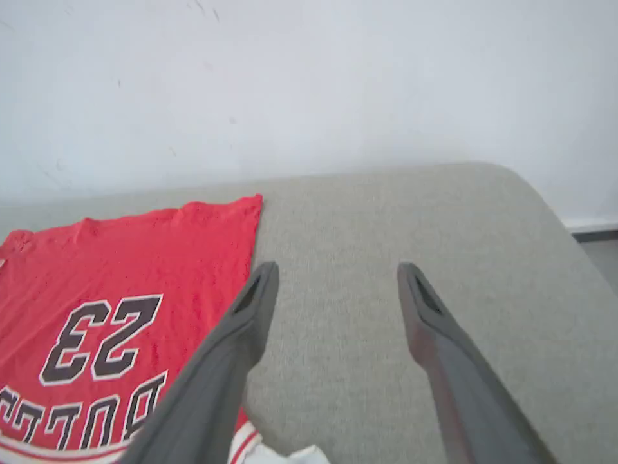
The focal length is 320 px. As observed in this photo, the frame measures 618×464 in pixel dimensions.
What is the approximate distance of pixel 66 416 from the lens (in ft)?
0.880

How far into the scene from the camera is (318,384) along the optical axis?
258 mm

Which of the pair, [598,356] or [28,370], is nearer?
[598,356]

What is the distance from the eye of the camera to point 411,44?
0.442 metres

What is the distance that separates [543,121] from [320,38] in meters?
0.406

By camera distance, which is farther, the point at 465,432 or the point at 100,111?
the point at 100,111

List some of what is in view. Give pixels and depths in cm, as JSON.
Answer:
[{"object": "garment", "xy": [123, 271], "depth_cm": 37.1}]

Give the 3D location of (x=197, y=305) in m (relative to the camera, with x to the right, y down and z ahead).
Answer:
(-0.109, 0.073, 0.323)

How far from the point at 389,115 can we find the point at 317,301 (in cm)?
36.1

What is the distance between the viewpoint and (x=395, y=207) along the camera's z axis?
0.398 metres

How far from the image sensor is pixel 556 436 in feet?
0.690

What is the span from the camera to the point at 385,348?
27.0cm

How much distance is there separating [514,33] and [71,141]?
0.739m

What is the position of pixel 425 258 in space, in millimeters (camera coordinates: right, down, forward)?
(124, 28, 332)

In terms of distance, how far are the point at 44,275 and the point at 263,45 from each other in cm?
40.3

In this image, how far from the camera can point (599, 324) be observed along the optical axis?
0.861 ft

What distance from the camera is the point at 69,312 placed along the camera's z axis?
1.114ft

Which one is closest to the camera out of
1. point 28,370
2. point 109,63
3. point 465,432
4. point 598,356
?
point 465,432
